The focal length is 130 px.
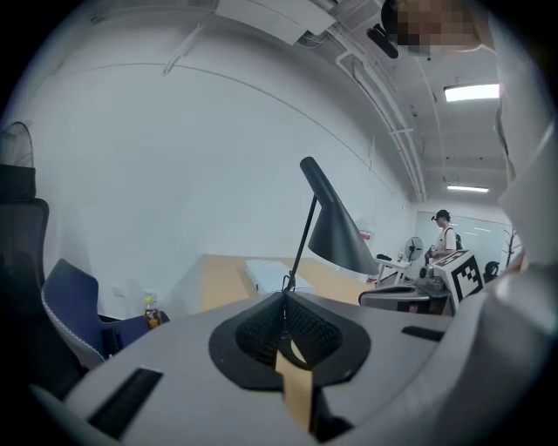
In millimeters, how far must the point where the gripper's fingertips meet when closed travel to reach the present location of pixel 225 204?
874

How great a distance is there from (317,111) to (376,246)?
230.4 centimetres

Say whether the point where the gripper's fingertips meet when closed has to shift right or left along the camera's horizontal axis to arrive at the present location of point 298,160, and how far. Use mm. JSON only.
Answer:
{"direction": "right", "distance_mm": 146}

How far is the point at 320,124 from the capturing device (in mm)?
1145

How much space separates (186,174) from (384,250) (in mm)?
3315

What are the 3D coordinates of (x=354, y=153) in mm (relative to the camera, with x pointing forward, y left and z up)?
(1456, -948, 920)

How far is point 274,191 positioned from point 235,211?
1.121 feet

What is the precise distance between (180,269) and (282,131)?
52.65 inches

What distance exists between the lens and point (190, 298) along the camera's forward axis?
80.5cm

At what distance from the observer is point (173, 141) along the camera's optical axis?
2.047ft

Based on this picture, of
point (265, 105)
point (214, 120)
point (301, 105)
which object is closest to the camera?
point (214, 120)

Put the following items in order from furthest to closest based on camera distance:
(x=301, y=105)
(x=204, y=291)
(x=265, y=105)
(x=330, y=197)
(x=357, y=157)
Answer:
(x=357, y=157)
(x=301, y=105)
(x=265, y=105)
(x=204, y=291)
(x=330, y=197)

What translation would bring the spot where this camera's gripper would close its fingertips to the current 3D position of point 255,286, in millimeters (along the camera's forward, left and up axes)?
(433, 120, -220)

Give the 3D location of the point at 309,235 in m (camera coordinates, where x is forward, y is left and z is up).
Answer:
(1.273, -0.283, -0.111)

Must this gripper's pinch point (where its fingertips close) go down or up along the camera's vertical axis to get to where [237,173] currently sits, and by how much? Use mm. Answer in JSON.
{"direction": "up", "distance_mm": 414}

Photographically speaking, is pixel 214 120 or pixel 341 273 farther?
pixel 341 273

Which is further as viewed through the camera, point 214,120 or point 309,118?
point 309,118

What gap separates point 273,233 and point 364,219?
1.173m

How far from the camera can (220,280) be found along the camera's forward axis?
563 millimetres

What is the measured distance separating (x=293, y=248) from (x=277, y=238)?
0.199 meters

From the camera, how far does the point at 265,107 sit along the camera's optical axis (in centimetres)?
87.0

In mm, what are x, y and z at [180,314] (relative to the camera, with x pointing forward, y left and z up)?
(764, 804, -721)

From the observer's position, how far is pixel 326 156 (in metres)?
1.234

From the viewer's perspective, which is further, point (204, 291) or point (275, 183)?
point (275, 183)

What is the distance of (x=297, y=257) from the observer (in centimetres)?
33.5

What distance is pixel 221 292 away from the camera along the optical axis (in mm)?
482

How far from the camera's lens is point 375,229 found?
4.616 ft
